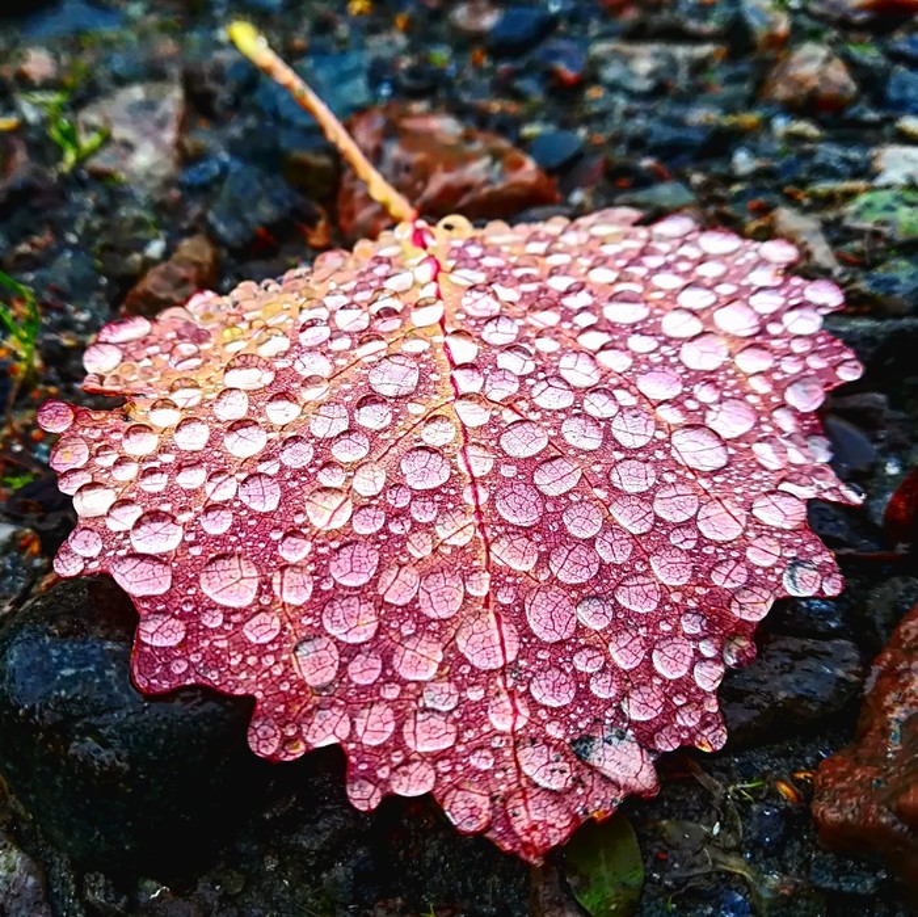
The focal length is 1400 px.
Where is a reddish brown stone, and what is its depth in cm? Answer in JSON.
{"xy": [438, 169], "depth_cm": 15.2}
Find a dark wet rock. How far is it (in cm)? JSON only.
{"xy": [878, 766], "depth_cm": 10.4}
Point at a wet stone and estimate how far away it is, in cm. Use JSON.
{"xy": [790, 688], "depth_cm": 11.1}
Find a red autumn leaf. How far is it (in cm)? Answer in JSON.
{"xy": [466, 499], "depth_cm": 10.3}
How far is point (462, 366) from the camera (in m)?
0.108
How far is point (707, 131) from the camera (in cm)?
16.3
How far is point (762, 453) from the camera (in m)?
0.109
